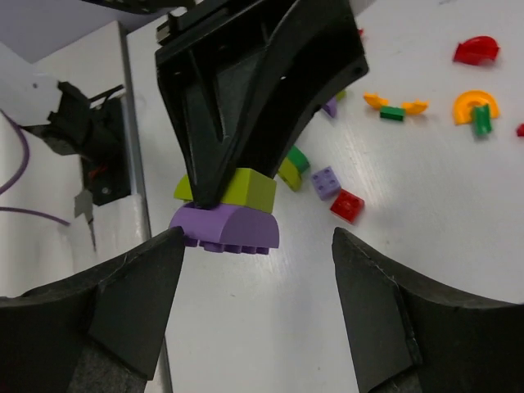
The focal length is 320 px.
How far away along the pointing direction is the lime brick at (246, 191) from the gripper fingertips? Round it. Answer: about 1 inch
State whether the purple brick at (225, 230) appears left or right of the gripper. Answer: left
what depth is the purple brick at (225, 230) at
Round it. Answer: about 6 inches
